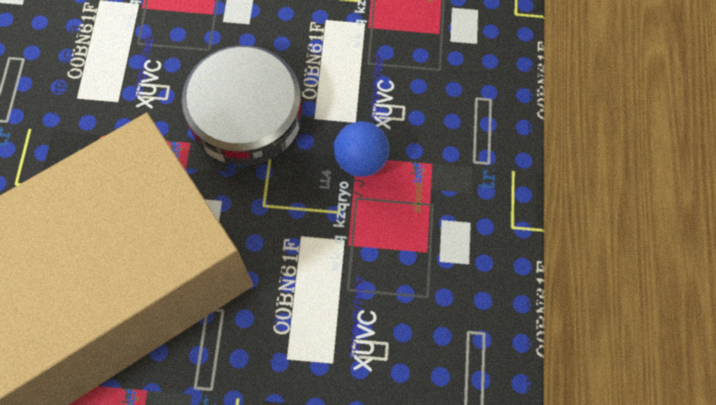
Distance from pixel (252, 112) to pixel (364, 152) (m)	0.09 meters
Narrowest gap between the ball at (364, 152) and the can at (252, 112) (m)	0.03 meters
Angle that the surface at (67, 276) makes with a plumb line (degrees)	90 deg
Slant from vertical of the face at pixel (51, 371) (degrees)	1 deg
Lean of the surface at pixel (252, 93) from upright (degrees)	90 deg
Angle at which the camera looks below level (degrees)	70 deg
